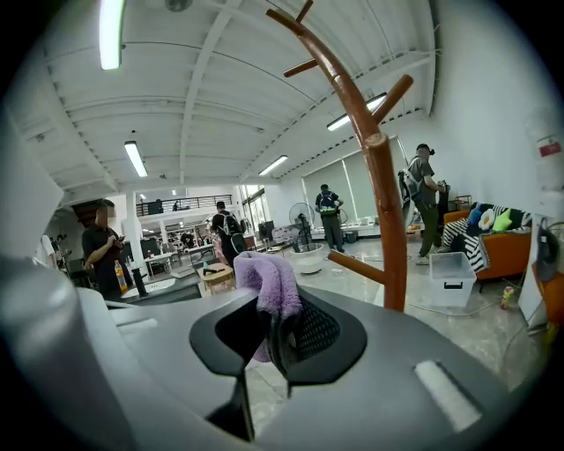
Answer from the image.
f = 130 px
> How far away does the pole near [388, 221] sit from the point where this was shot? Use metres.
0.14 m from the camera.
> What's the camera depth reading for pixel [317, 253]? Use metres.
I'd estimate 2.23 m.
> is pixel [318, 231] nearer to camera compared to pixel [311, 279]
True or false?
False
> Depth to pixel [390, 292], please. Use metres.
The depth is 0.14 m.
> What's the length of the vector from the pole near [388, 221] to pixel [311, 279]? Use metres.
My estimate is 2.12 m.
> Compute the depth of pixel [222, 129] in camera coordinates. Use metres.
Around 2.03 m.
